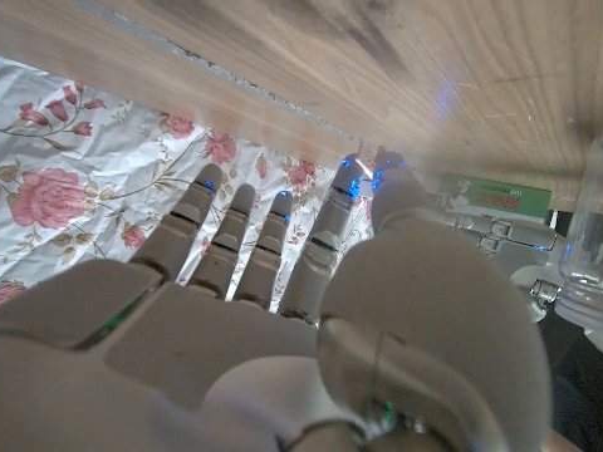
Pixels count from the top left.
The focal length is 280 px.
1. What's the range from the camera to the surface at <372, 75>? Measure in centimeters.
19.4cm
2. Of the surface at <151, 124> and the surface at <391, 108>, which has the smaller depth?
The surface at <391, 108>
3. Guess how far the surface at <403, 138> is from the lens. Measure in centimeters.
33.1cm
